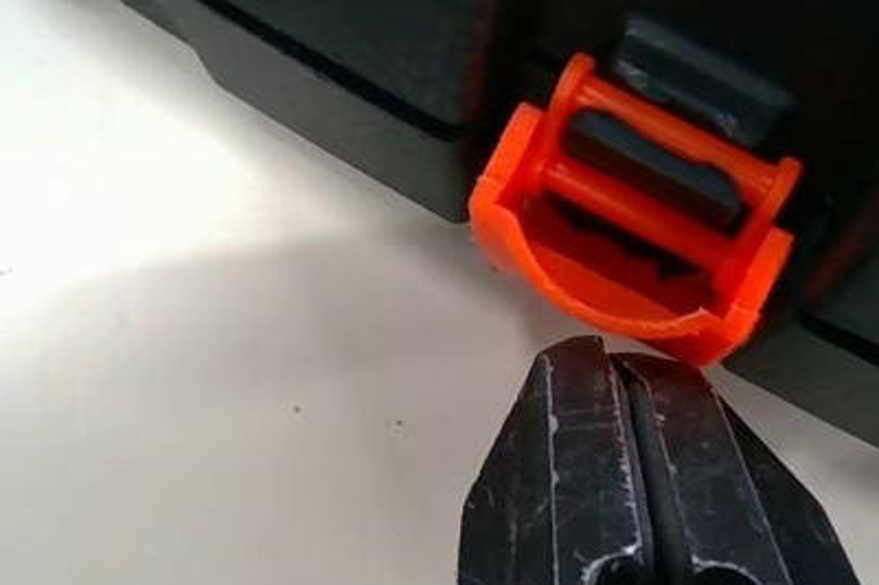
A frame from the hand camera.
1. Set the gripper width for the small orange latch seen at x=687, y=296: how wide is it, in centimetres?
Maybe 2.8 cm.
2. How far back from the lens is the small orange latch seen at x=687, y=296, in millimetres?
Depth: 83 mm.
